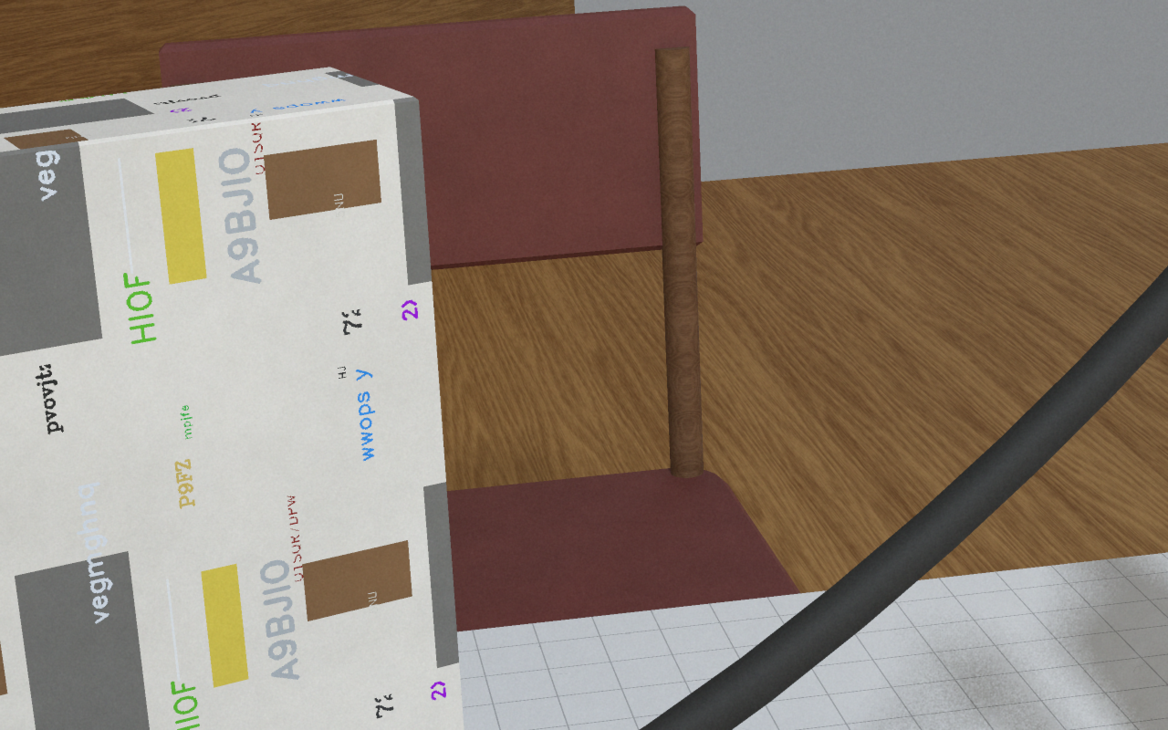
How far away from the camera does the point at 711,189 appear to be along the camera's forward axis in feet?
16.072

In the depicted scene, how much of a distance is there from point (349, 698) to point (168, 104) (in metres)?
0.145

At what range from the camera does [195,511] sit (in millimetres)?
476

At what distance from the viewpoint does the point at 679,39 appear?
1.698m

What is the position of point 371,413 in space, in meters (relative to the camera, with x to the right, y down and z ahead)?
(-0.049, 0.011, 0.490)

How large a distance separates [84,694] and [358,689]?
0.066 metres

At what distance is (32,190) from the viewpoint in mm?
442

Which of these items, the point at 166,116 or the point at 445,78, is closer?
the point at 166,116

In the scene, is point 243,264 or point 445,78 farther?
point 445,78

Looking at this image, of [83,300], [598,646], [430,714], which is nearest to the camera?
[83,300]

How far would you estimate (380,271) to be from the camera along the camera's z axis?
1.582 ft

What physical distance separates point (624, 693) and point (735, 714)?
47.5 centimetres

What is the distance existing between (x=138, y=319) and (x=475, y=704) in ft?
1.316

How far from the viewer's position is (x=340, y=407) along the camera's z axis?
19.13 inches

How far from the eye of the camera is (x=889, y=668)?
2.767ft

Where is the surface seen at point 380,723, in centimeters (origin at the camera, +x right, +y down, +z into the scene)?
(-4.9, 8.6, 51.1)

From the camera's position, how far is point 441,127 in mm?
1687

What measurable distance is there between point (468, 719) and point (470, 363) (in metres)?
2.884

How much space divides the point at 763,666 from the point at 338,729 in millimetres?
169

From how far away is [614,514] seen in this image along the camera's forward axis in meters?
1.722

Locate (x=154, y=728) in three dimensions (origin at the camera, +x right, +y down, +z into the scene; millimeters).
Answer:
(-97, 82, 484)

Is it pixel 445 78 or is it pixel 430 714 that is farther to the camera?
pixel 445 78

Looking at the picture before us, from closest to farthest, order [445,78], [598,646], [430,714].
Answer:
1. [430,714]
2. [598,646]
3. [445,78]
